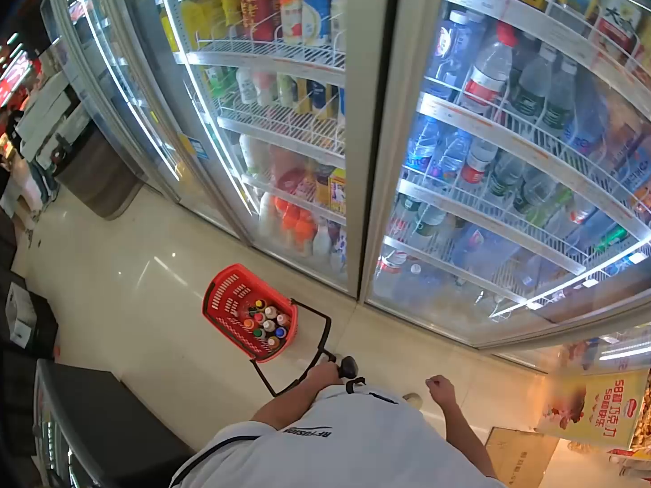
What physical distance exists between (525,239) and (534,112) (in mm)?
375

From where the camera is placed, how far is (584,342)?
935mm

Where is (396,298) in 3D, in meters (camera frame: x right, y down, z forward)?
(0.344, 0.270, 1.305)

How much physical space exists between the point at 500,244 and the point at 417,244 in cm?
31.7

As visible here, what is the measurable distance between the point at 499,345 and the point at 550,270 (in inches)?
29.90

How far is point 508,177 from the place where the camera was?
53.4 cm

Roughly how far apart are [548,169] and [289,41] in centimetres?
67.6

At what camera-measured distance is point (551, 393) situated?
1.081 meters

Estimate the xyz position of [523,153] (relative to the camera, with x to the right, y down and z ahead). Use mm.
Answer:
(364, -172, 398)

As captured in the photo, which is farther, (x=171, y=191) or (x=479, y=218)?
(x=171, y=191)

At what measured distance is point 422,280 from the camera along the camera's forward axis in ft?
3.750

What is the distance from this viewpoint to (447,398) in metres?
0.589

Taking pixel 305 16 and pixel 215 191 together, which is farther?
pixel 215 191

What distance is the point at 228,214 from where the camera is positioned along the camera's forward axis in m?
1.247

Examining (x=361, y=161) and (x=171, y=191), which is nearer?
(x=361, y=161)

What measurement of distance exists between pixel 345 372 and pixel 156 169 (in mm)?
1704

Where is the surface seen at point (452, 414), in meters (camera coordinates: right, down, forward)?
(0.299, 0.434, 0.540)

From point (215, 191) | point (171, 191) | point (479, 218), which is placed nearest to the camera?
point (479, 218)

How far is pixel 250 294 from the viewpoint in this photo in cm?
150.5

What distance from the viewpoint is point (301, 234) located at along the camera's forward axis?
1324mm

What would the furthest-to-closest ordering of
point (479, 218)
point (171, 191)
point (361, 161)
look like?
1. point (171, 191)
2. point (479, 218)
3. point (361, 161)

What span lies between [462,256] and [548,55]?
2.514 feet

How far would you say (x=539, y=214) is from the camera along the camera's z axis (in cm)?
52.3
